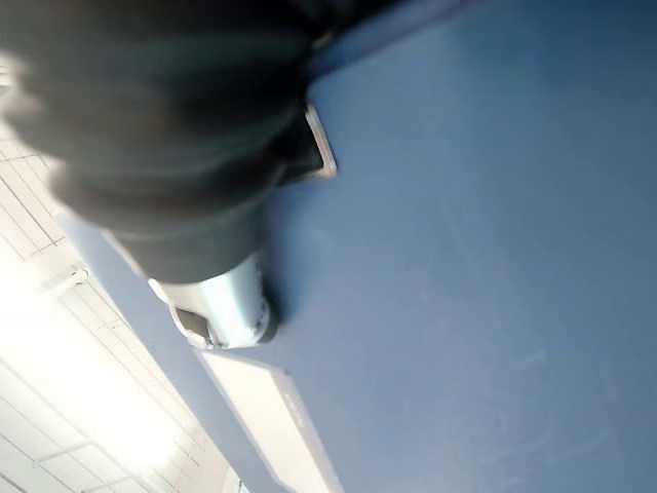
The camera sees the spot at pixel (222, 372) at a depth of twenty-two centimetres.
Comparing how far the spot at pixel (60, 134) and the spot at pixel (427, 400) are from the camera, the nearer is the spot at pixel (60, 134).
distance from the spot at pixel (187, 184) to the spot at pixel (231, 85) is roughly two centimetres
Along the camera's viewing axis, the spot at pixel (187, 184) is seven centimetres out.
Measured in 3D, the distance from the spot at pixel (332, 432) to the spot at pixel (222, 372) is eight centimetres.
Of the spot at pixel (249, 228) and the spot at pixel (231, 85), the one sitting further away is the spot at pixel (249, 228).
